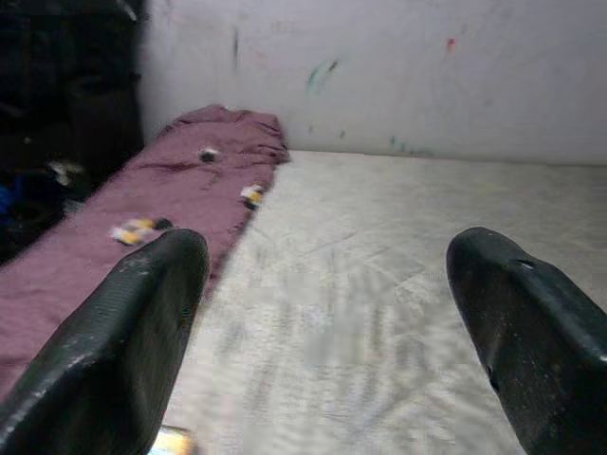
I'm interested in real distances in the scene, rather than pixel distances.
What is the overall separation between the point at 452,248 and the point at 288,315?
593mm

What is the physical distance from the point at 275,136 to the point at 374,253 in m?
0.666

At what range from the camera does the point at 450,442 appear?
476 millimetres

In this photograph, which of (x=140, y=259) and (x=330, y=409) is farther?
(x=330, y=409)

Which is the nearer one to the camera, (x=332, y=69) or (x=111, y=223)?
(x=111, y=223)

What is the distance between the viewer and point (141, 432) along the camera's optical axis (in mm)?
69

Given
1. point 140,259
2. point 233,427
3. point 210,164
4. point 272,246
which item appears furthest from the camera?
point 210,164

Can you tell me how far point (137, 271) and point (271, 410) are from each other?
499mm

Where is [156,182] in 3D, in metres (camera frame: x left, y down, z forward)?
(0.415, -0.121, 1.071)

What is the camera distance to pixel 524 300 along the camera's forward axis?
7.1cm

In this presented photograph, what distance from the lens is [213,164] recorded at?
1.171 metres

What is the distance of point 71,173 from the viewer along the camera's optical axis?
1215mm

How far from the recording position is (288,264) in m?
0.802

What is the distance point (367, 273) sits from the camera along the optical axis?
0.780 metres

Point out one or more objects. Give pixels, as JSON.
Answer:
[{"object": "marked wall", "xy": [398, 77]}]

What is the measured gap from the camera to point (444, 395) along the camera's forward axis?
1.753 feet

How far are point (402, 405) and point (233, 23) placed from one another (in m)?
1.251

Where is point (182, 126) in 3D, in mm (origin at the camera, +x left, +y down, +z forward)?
(426, -342, 1326)
